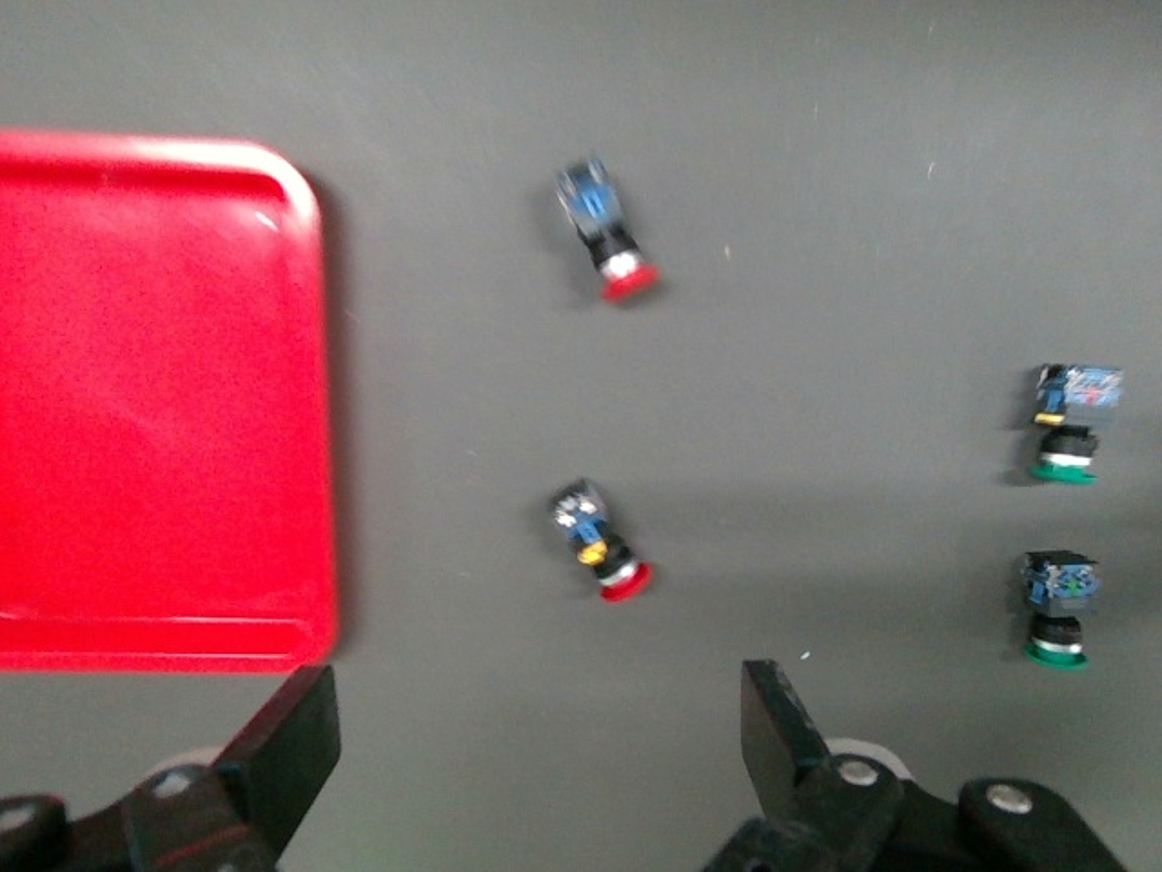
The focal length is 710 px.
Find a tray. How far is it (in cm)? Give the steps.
Pixel: (155, 398)
Opposite edges: (169, 137), (169, 671)
Span in the image = 671 − 137 = 534 px
Actual span ≈ 33.5 cm
Depth = focal length × actual span ÷ span in the image = 710 × 33.5 ÷ 534 = 44.5 cm
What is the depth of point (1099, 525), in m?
0.49
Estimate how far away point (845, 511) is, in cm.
48.4
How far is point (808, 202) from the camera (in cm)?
44.4
